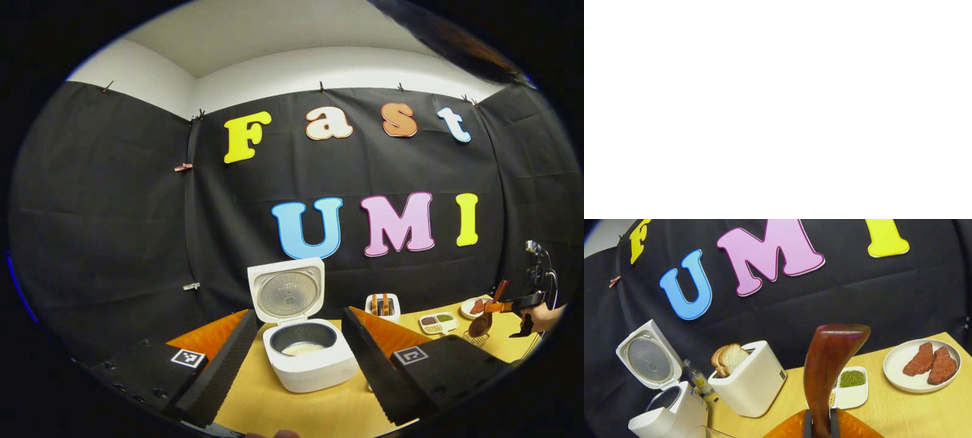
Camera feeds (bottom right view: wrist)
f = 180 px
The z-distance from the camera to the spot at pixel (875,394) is thirty-three centimetres.
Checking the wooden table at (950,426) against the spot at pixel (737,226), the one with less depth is the wooden table at (950,426).
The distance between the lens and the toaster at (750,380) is forty-four centimetres.
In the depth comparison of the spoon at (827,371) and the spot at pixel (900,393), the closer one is the spoon at (827,371).
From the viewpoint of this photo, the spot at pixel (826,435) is ten centimetres away.
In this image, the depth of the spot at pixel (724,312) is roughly seventy-four centimetres.
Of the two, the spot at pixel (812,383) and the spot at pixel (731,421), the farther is the spot at pixel (731,421).
